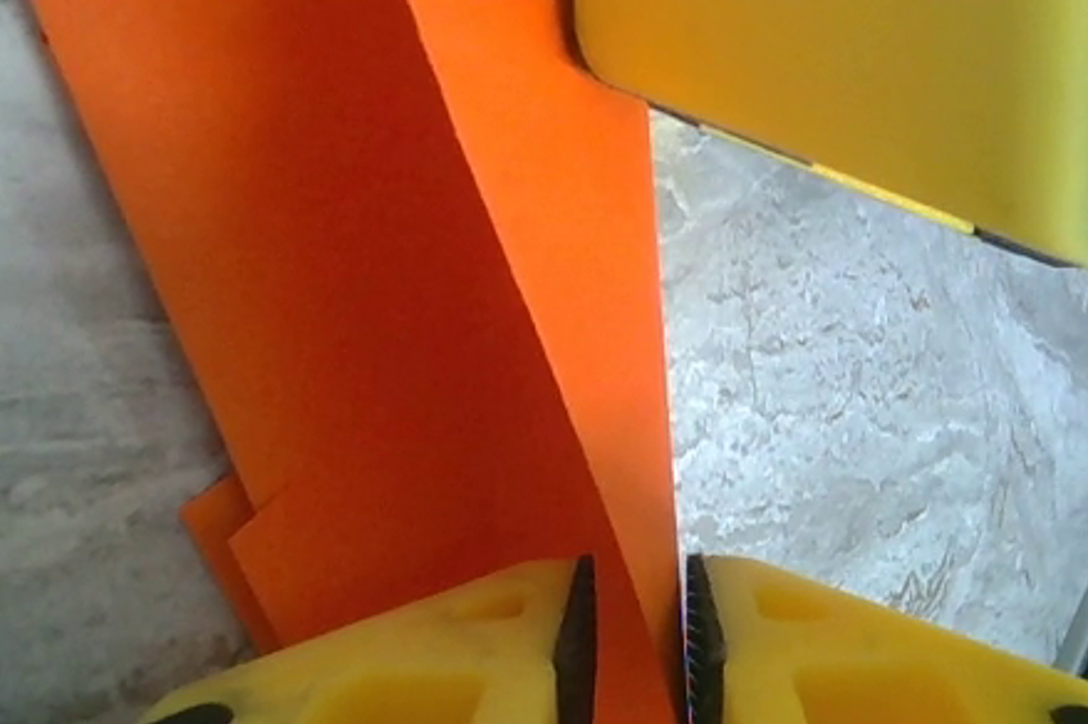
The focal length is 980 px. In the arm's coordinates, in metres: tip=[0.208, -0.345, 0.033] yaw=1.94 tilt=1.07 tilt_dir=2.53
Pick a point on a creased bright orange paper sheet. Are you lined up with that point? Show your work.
Creased bright orange paper sheet: pixel (380, 192)
Where the gripper would land if lowered straight down: (480, 577)
Error right in the image ≈ -0.031 m
Error up in the image ≈ 0.038 m
Image right, in the arm's axes = (cos(yaw), sin(yaw)) = (cos(1.94), sin(1.94)) = (-0.361, 0.933)
Image up, in the arm's axes = (-sin(yaw), cos(yaw)) = (-0.933, -0.361)
Move = error right × image right + error up × image up = -0.031 × (-0.361, 0.933) + 0.038 × (-0.933, -0.361) = (-0.024, -0.043) m
Target = tip + move = (0.208, -0.345) + (-0.024, -0.043) = (0.184, -0.388) m
Length of the move = √((-0.024)² + (-0.043)²) = 0.049 m
Lined up (within 0.02 m)? 0.049 ≥ 0.02, so no
